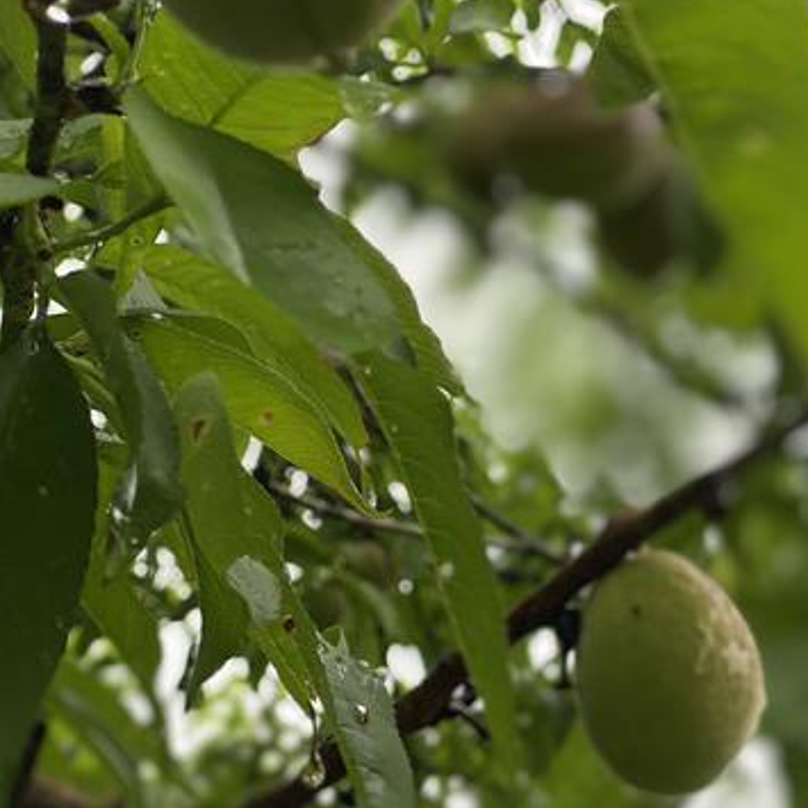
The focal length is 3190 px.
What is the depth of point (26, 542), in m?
0.439
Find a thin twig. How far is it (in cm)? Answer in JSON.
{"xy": [53, 48], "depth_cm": 40.6}
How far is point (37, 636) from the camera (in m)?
0.432
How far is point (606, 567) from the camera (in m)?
0.600
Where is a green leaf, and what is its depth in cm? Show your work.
Location: (451, 538)
Opposite edges: (383, 356), (515, 774)
Span in the image = √((515 - 383)² + (774 - 356)²) = 438 px
True span ≈ 6.3 cm
Distance from the camera = focal length · true span / span in the image = 3190 · 6.3 / 438 = 45.9 cm
